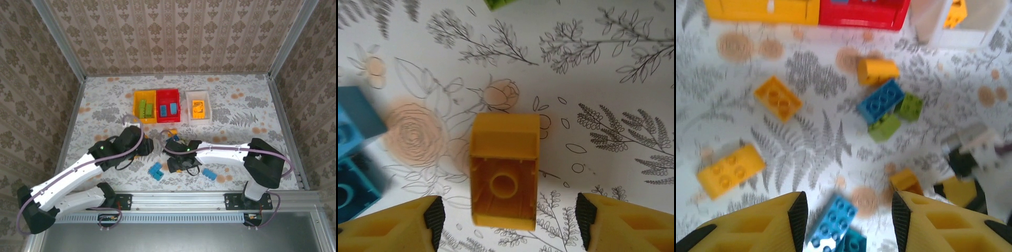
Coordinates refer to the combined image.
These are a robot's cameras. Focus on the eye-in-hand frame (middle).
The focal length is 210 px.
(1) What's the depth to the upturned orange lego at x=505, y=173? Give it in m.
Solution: about 0.095 meters
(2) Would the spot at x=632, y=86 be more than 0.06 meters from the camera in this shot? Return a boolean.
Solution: true
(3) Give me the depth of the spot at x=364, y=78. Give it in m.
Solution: about 0.116 meters
